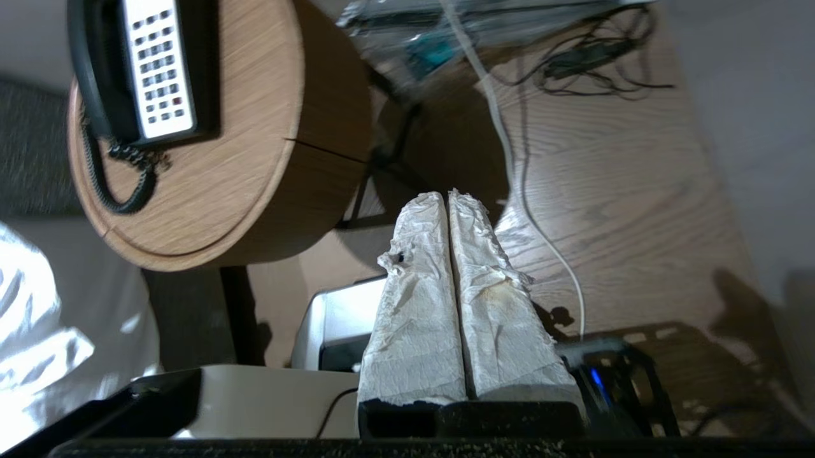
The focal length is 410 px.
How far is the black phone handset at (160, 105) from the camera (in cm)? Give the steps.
Physical size: about 15.1 cm
Endpoints: (83, 107), (218, 104)
Apparent size = sqrt((218 - 83)^2 + (107 - 104)^2) = 135 px
Depth = focal length * physical size / apparent size = 410 * 15.1 / 135 = 45.9 cm
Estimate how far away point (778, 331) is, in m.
0.734
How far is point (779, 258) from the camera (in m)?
0.619
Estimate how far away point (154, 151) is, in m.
0.492
